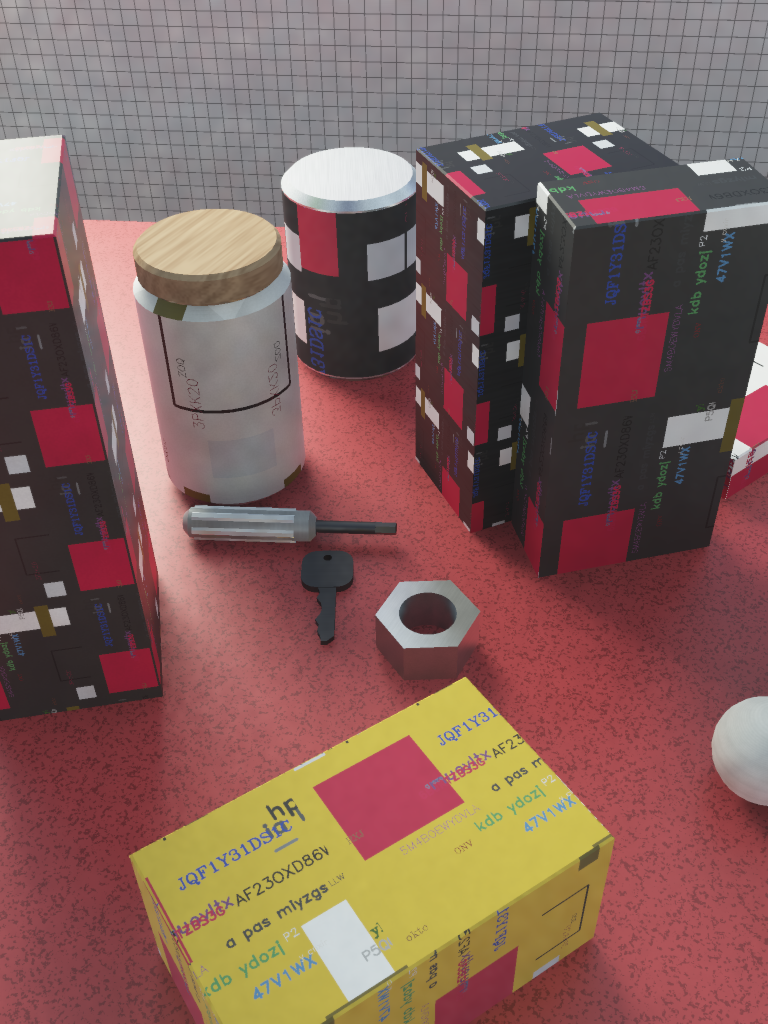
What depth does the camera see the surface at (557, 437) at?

roughly 0.455 m

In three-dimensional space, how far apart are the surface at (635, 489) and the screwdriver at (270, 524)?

roughly 0.169 m

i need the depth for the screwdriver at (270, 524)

roughly 0.521 m

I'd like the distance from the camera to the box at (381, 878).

roughly 0.327 m

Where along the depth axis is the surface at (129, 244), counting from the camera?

roughly 0.761 m

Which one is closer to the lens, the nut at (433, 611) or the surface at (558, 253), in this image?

the surface at (558, 253)

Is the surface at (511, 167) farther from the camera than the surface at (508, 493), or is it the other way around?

the surface at (508, 493)

